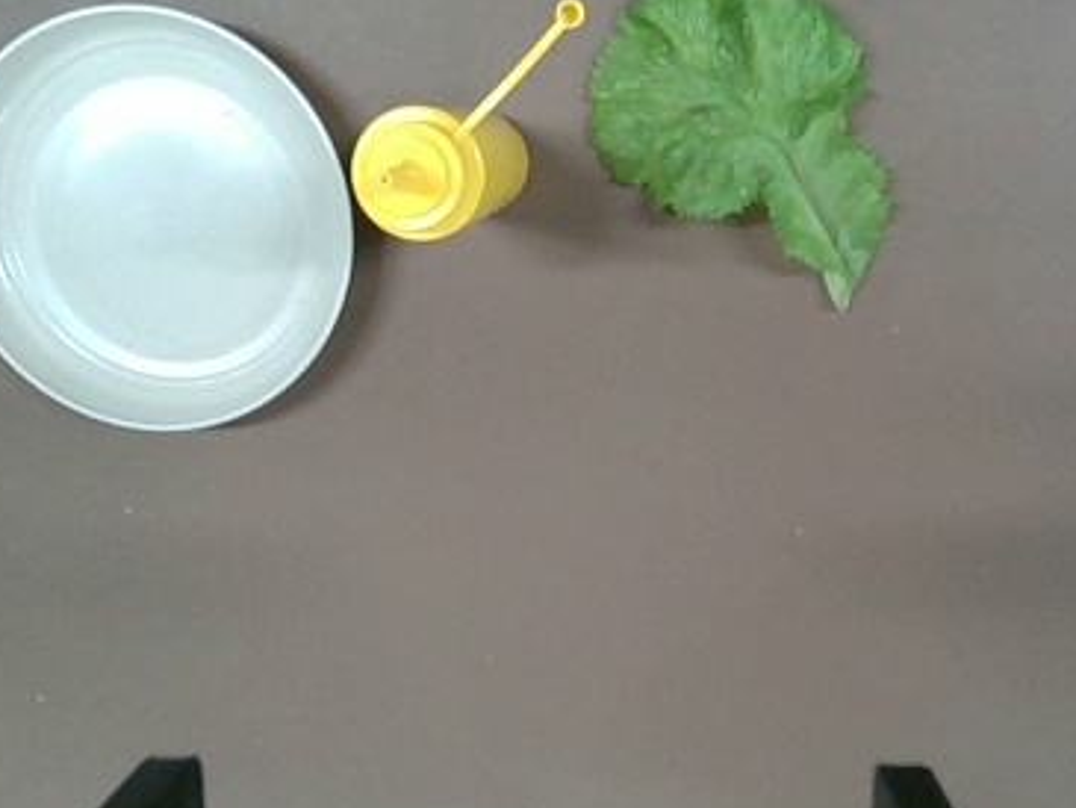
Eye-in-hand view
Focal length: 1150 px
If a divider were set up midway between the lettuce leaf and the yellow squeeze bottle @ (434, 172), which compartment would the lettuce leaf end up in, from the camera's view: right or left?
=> right
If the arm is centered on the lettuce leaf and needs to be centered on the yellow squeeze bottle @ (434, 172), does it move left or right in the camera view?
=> left
